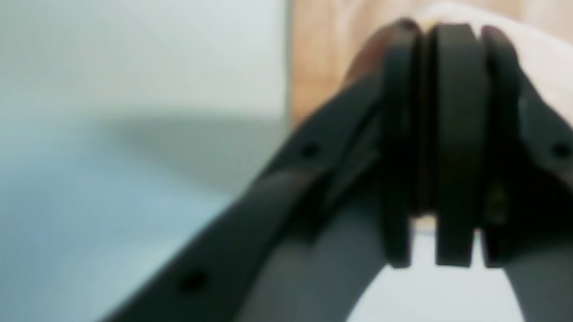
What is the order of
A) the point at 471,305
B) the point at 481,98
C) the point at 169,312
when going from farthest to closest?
the point at 471,305 → the point at 481,98 → the point at 169,312

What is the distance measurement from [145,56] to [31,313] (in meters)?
0.095

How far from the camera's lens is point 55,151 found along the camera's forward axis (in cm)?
23.3

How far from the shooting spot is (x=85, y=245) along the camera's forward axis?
22.4 cm

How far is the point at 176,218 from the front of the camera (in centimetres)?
22.0

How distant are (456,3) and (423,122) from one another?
0.136m

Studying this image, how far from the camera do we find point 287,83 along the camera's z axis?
221 mm

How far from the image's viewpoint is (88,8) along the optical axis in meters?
0.241

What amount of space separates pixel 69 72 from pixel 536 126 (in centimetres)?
19.5

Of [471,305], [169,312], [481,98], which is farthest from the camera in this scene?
[471,305]

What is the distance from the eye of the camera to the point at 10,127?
0.238 metres

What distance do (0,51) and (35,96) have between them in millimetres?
24

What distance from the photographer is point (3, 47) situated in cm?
24.4

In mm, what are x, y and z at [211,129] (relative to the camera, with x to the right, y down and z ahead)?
(-25, -12, 223)

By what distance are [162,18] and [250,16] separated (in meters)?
0.034

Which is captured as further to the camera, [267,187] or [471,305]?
[471,305]

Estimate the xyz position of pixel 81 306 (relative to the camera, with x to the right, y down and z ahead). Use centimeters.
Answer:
(-6.5, 4.8, 22.0)

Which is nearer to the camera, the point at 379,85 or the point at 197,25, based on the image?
the point at 379,85

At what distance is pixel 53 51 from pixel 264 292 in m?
0.199

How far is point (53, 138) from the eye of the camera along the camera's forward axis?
234mm

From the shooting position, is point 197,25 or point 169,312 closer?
point 169,312

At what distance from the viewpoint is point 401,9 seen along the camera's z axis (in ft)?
0.713

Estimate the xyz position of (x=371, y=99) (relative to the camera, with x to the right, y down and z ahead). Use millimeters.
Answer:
(14, -10, 96)
